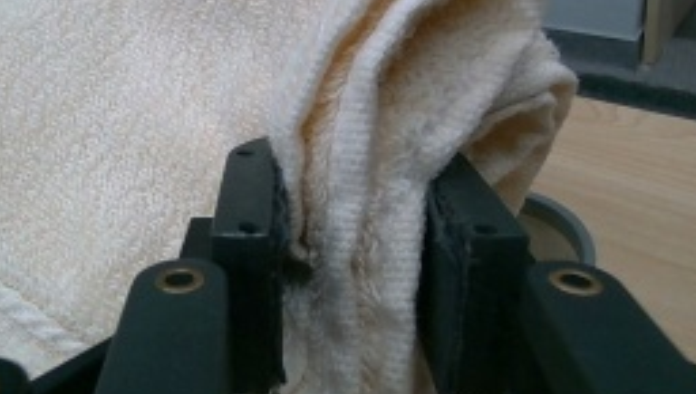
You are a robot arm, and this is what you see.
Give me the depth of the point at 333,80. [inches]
3.2

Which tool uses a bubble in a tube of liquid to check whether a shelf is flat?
A spirit level

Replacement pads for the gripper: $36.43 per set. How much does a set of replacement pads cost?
A set of replacement pads costs $36.43.

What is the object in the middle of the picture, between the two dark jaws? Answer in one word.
Towel

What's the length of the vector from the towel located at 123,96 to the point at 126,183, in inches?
0.6

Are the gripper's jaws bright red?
No, they are black.

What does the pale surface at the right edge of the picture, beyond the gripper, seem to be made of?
Light-coloured wood or wood laminate

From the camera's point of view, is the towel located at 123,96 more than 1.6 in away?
Yes

